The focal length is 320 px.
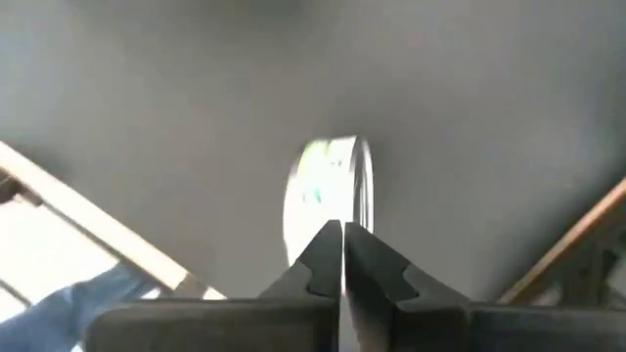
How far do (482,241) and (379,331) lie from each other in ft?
0.55

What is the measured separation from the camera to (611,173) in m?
0.18

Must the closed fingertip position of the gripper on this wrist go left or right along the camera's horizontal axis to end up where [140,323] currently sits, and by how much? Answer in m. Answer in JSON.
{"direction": "left", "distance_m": 0.030}

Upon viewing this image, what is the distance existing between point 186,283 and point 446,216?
22.3cm

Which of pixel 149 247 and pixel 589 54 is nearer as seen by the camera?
pixel 589 54

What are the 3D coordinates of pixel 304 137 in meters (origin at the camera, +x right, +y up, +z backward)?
(-0.007, 0.027, -0.217)

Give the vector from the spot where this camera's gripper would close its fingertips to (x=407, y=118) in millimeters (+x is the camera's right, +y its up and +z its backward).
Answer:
(48, 55, -88)

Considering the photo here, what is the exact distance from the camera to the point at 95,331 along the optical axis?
0.115 ft

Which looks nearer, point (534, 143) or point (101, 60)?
point (534, 143)

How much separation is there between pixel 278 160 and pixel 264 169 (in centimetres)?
1.3

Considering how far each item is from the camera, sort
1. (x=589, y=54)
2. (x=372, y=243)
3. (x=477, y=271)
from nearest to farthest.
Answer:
1. (x=372, y=243)
2. (x=589, y=54)
3. (x=477, y=271)

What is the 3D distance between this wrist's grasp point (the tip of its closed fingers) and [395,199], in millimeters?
112

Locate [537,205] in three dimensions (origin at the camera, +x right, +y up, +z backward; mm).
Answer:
(136, -17, -191)

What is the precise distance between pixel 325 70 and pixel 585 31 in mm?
141

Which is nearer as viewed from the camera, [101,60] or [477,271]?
[477,271]

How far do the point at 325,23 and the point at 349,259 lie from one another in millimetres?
159

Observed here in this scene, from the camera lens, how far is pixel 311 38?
198 millimetres

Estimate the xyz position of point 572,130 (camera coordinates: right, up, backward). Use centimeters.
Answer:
(14.6, 2.7, -17.7)

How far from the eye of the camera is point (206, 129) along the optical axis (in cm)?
23.3

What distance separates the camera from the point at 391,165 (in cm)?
20.7

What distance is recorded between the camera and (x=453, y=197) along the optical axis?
202mm

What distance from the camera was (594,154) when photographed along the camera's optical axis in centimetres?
17.7

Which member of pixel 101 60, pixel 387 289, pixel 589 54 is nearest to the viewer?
pixel 387 289

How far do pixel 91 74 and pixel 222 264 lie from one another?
183 mm

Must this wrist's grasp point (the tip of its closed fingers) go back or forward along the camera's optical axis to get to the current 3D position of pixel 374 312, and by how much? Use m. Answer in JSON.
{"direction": "back", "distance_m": 0.040}

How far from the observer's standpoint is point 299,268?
0.229 ft

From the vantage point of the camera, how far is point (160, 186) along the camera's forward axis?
0.26 metres
